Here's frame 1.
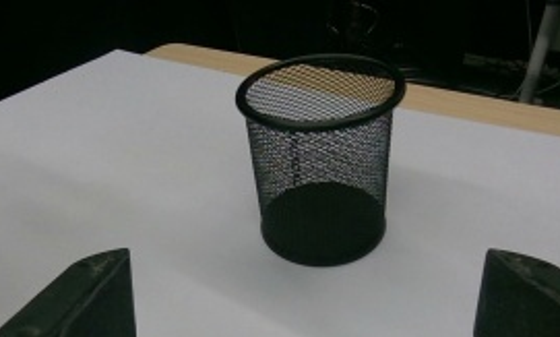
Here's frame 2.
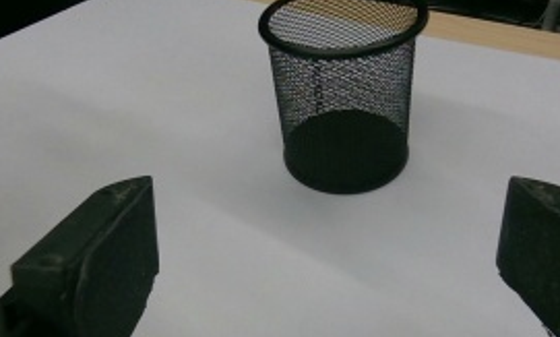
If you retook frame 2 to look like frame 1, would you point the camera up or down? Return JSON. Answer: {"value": "up"}
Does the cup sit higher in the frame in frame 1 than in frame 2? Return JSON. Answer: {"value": "no"}
